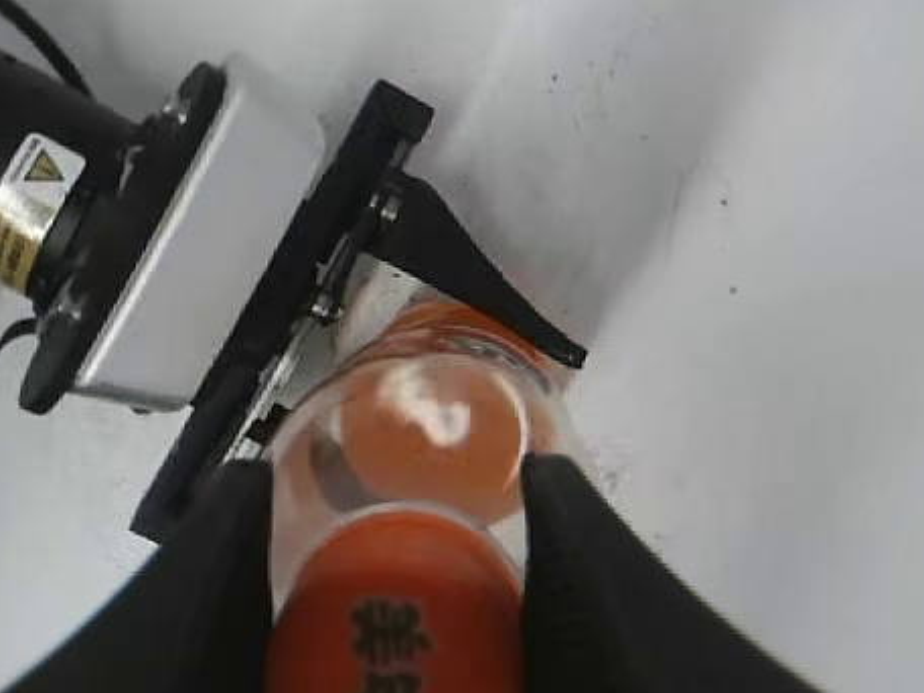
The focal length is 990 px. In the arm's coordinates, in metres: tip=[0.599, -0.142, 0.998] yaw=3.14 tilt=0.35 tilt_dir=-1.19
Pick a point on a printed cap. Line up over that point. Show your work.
Printed cap: at (396, 683)
Where the gripper would land: (400, 539)
Error right in the picture: about 0.001 m
Error up in the picture: about -0.010 m
Picture right, in the arm's axes = (cos(yaw), sin(yaw)) = (cos(3.14), sin(3.14)) = (-1.000, 0.002)
Picture up, in the arm's axes = (-sin(yaw), cos(yaw)) = (-0.002, -1.000)
Move = error right * picture right + error up * picture up = 0.001 * (-1.000, 0.002) + (-0.010) * (-0.002, -1.000) = (-0.001, 0.010) m
New position = tip + move = (0.599, -0.142) + (-0.001, 0.010) = (0.598, -0.132) m
Distance to move = sqrt((-0.001)^2 + 0.010^2) = 0.010 m
Lined up before the move (within 0.02 m)? 0.010 < 0.02, so yes
